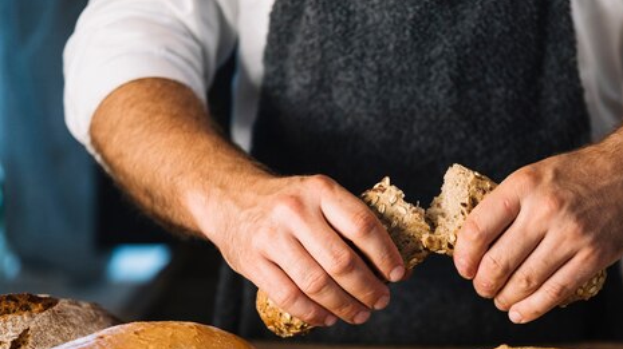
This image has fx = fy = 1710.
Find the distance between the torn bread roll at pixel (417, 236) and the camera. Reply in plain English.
Seen from the camera, the torn bread roll at pixel (417, 236) lies at a depth of 111.1 centimetres.

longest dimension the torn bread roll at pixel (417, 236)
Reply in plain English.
Measured along its longest side, the torn bread roll at pixel (417, 236) is about 22.7 centimetres.

